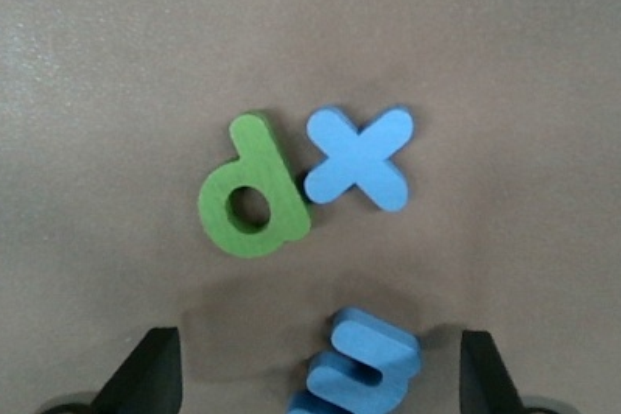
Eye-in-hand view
the small green letter seen at (x=260, y=167) lateral offset	Left: 1.2 cm.
the small green letter seen at (x=260, y=167) depth from viewpoint	14.0 cm.
